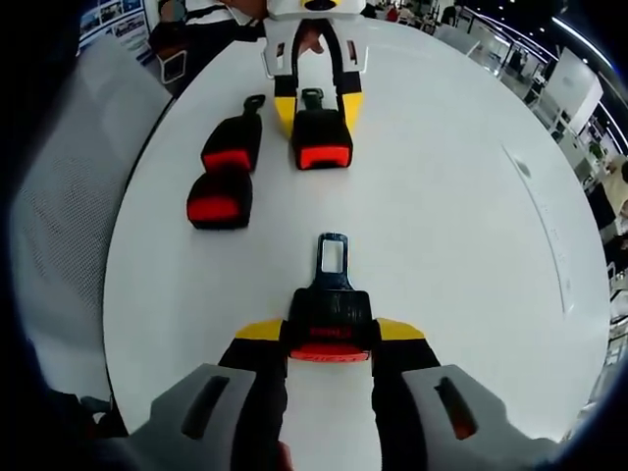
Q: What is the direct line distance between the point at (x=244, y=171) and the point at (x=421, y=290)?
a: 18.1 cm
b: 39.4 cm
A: a
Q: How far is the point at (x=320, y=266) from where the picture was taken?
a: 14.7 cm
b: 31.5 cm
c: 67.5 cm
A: a
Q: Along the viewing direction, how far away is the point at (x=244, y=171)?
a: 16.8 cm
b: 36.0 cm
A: a
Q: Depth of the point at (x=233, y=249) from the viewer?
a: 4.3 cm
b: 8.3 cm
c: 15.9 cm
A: c
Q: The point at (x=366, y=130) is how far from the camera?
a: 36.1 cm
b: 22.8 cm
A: b
